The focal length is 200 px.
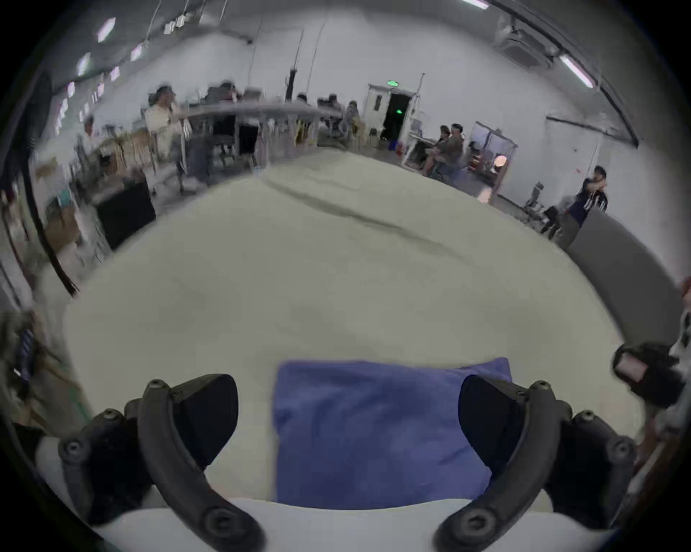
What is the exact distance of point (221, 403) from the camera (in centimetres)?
13.6

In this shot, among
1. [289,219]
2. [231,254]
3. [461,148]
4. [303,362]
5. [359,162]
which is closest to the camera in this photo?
[303,362]

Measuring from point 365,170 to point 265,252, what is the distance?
712mm

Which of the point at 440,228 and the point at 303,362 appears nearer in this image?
the point at 303,362

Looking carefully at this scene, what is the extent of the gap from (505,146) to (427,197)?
739.5 centimetres

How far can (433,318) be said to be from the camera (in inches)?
10.81

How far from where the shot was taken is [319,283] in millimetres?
285

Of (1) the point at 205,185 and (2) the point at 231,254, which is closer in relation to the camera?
(2) the point at 231,254

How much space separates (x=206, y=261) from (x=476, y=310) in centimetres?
45.0

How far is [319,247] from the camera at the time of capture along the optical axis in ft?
1.132

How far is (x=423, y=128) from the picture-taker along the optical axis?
4.932 metres

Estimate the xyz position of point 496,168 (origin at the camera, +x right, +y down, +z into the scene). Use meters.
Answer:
(5.214, -3.781, 5.216)

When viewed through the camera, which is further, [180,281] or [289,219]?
[289,219]

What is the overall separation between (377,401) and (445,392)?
3.14 inches

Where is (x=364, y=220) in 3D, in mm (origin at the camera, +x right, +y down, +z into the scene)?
(42, -127, 451)

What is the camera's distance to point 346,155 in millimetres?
1052

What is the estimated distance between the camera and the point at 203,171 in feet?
4.754

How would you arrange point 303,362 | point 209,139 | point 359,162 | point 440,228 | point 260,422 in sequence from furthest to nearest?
point 209,139 → point 359,162 → point 440,228 → point 303,362 → point 260,422

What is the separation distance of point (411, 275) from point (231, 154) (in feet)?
9.199

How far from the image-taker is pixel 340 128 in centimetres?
357.6

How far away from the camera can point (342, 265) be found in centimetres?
32.2

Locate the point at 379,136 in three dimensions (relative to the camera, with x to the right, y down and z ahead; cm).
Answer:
(108.1, -447.3, 551.6)

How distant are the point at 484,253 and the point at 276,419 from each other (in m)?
0.595
